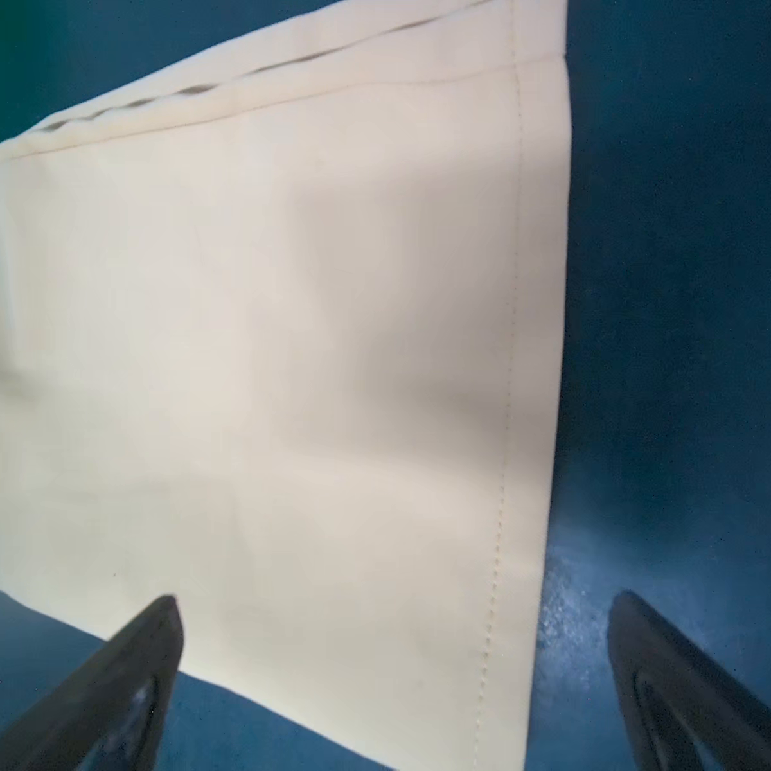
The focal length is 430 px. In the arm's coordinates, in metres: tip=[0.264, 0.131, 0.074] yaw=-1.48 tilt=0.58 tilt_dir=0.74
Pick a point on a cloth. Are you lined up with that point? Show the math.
Cloth: pixel (202, 322)
Going straight down, the gripper lands at: (450, 524)
Error right in the image ≈ -0.102 m
Error up in the image ≈ 0.070 m
Image right, in the arm's axes = (cos(yaw), sin(yaw)) = (cos(-1.48), sin(-1.48)) = (0.091, -0.996)
Image up, in the arm's axes = (-sin(yaw), cos(yaw)) = (0.996, 0.091)
Move = error right * image right + error up * image up = -0.102 * (0.091, -0.996) + 0.070 * (0.996, 0.091) = (0.060, 0.108) m
Target = tip + move = (0.264, 0.131) + (0.060, 0.108) = (0.324, 0.239) m
Distance to move = sqrt(0.060^2 + 0.108^2) = 0.124 m
Lined up (within 0.02 m)? 0.124 >= 0.02, so no
